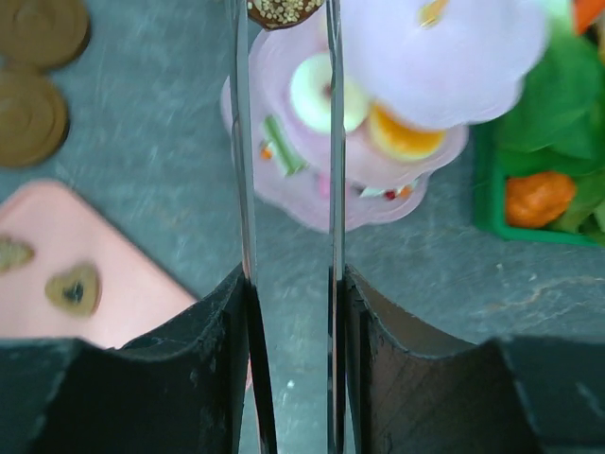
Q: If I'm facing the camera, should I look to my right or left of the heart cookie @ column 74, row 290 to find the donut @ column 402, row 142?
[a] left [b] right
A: a
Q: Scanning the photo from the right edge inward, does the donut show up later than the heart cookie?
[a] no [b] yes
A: a
